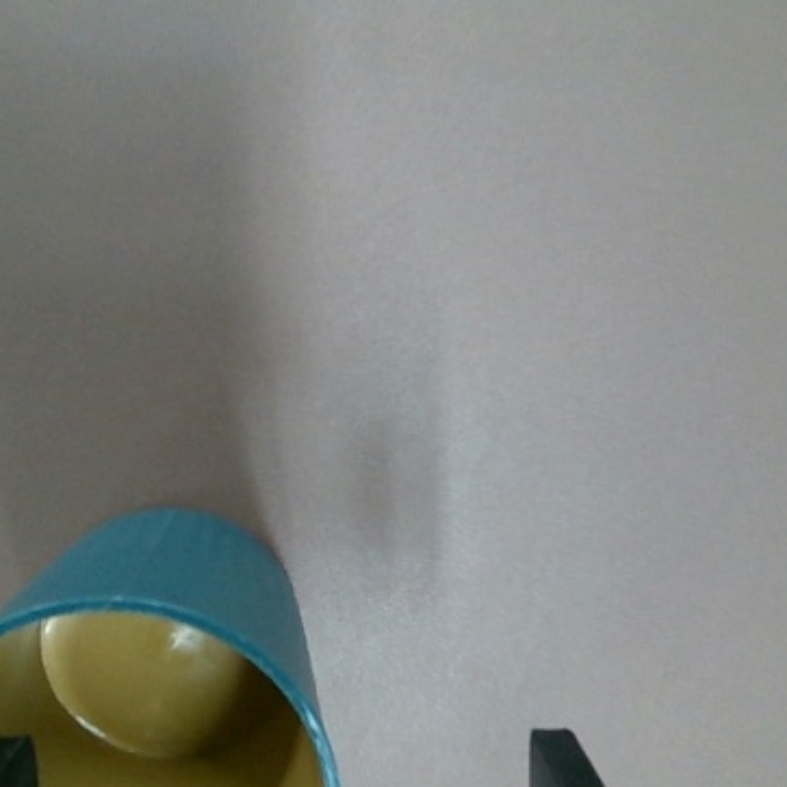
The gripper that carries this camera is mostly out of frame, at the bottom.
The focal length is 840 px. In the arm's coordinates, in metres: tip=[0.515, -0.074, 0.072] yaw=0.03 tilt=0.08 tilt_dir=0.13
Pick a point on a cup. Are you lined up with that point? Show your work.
Cup: at (148, 662)
Going straight down, the gripper lands at: (278, 632)
Gap right in the picture ~ -0.035 m
Gap up in the picture ~ -0.003 m
Picture right, in the arm's axes = (cos(yaw), sin(yaw)) = (cos(0.03), sin(0.03)) = (1.000, 0.030)
Picture up, in the arm's axes = (-sin(yaw), cos(yaw)) = (-0.030, 1.000)
Move = gap right * picture right + gap up * picture up = -0.035 * (1.000, 0.030) + (-0.003) * (-0.030, 1.000) = (-0.035, -0.004) m
Target = tip + move = (0.515, -0.074) + (-0.035, -0.004) = (0.480, -0.078) m
Distance to move = sqrt((-0.035)**2 + (-0.004)**2) = 0.035 m
Lined up (within 0.02 m)? 0.035 >= 0.02, so no
